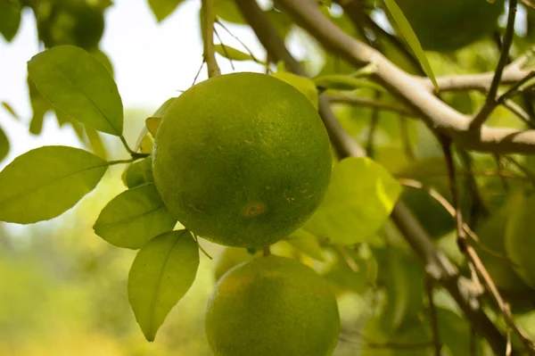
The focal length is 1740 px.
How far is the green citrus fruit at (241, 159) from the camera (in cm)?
68.3
